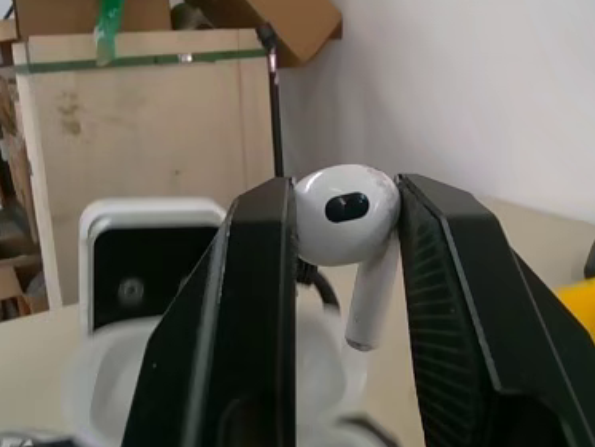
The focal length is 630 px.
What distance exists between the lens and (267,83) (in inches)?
45.68

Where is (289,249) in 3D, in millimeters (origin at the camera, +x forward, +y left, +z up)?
(74, 1, -3)

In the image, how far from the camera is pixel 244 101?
1.147 meters

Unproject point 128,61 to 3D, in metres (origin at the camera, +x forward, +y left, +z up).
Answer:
(1.023, 0.279, 0.269)

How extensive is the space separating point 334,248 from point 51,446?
0.644ft

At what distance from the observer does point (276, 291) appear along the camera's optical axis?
0.220 ft

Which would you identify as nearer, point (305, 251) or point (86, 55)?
point (305, 251)

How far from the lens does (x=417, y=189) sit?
0.093 metres

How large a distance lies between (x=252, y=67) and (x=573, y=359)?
3.681ft

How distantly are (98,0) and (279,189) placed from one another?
1012 millimetres

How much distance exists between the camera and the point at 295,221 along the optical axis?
3.75 inches

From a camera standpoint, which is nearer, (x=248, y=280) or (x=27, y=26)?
(x=248, y=280)

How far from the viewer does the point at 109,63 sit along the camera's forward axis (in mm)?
1009

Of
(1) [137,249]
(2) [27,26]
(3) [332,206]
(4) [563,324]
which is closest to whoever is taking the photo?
(4) [563,324]

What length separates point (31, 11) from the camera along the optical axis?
0.962m

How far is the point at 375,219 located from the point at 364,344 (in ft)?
0.093

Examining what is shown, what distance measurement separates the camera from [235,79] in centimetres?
112.7

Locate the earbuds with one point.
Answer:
[346, 214]
